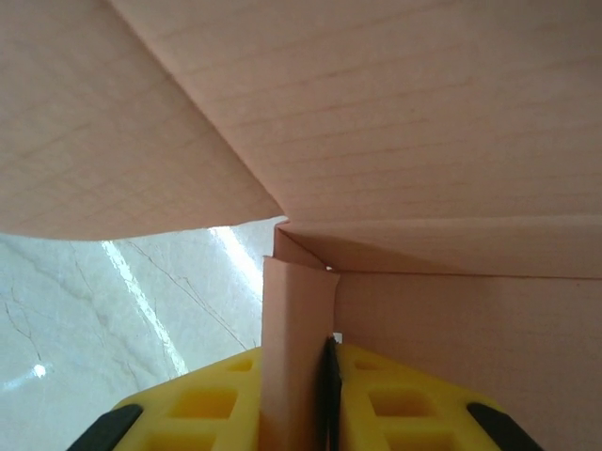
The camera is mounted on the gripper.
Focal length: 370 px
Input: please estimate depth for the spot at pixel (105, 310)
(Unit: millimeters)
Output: That's 146mm.
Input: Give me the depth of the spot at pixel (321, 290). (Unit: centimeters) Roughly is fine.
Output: Approximately 8cm.
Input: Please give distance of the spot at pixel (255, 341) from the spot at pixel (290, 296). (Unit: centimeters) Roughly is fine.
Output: Close to 6cm.
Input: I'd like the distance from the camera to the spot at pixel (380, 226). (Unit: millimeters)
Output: The depth is 62mm.
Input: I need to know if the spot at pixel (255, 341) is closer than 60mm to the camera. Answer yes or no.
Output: no
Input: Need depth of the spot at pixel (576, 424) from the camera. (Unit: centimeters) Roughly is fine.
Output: Close to 9cm.
